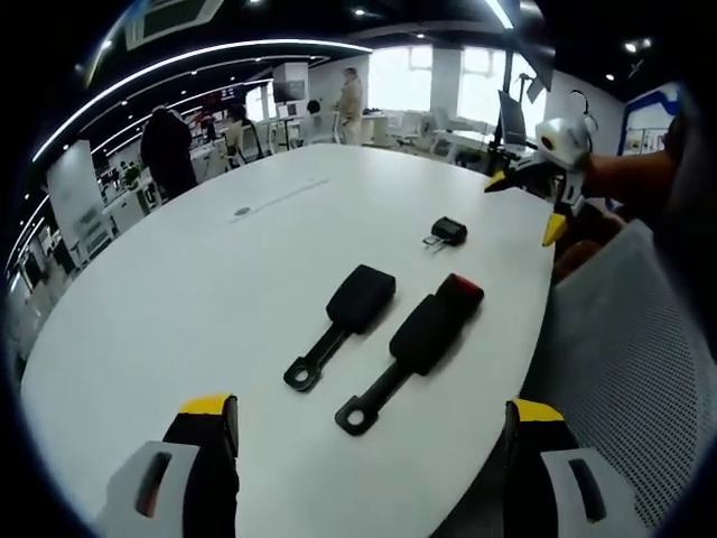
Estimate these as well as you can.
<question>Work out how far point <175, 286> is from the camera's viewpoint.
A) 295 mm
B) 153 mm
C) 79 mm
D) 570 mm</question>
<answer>A</answer>
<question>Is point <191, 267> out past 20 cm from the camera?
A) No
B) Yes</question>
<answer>B</answer>
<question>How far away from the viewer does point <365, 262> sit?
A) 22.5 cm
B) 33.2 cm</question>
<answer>B</answer>
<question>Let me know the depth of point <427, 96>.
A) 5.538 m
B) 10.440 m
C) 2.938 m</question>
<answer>C</answer>
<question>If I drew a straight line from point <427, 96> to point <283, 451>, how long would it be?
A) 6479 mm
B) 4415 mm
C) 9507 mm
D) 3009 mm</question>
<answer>B</answer>
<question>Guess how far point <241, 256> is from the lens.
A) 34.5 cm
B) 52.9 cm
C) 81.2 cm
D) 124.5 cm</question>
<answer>A</answer>
